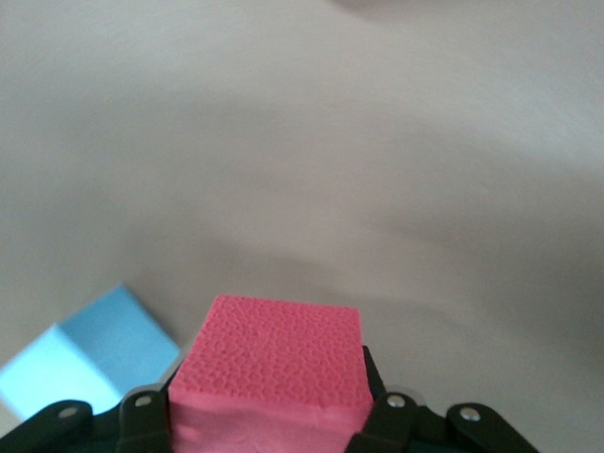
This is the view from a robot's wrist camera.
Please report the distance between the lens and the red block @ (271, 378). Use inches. Maybe 4.6 inches.
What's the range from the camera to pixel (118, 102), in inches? I'd say 8.8 inches.
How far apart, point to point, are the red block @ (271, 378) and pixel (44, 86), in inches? It's about 8.6 inches.
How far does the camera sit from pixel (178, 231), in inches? It's roughly 9.4 inches from the lens.
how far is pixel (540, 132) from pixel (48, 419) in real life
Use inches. Close to 9.3 inches.
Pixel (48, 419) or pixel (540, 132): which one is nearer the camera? Should be pixel (48, 419).
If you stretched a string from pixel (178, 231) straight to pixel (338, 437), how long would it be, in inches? Just about 6.4 inches.
